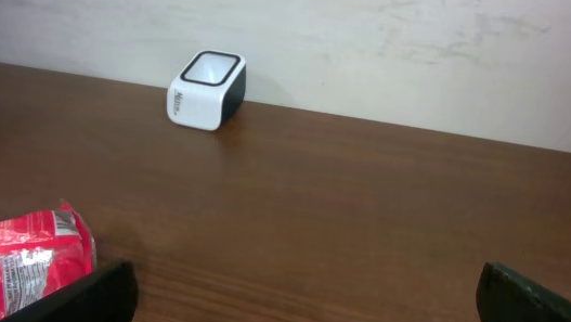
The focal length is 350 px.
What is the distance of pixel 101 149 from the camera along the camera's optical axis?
477 mm

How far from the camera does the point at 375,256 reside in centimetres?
33.7

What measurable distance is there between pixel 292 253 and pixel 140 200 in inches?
7.01

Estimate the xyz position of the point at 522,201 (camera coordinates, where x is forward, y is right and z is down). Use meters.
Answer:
(0.432, 0.304, 0.052)

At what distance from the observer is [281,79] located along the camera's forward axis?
0.617 meters

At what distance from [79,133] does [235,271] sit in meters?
0.341

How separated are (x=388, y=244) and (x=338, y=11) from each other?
1.209 feet

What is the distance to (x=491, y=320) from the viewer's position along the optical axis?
0.284ft

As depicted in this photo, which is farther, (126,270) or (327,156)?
(327,156)

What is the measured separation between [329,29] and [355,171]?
242mm

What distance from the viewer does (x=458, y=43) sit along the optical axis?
0.517 metres

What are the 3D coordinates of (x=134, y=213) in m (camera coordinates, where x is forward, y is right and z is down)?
(0.373, -0.155, 0.053)

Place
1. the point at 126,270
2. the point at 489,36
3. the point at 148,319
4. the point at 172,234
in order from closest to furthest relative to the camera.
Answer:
the point at 126,270
the point at 148,319
the point at 172,234
the point at 489,36

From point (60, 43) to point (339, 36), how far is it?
1.761 feet

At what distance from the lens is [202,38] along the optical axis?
2.014ft

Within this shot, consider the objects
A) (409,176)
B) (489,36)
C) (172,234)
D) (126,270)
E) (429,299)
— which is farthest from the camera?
(489,36)

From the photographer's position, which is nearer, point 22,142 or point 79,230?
point 79,230

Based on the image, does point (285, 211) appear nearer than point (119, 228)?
No

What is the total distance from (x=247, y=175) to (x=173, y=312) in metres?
0.198

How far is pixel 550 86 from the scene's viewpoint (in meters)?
0.515

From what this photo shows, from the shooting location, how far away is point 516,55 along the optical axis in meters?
0.506

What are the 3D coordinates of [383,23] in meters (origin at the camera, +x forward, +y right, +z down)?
(0.530, 0.152, -0.214)

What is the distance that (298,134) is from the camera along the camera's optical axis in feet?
1.803
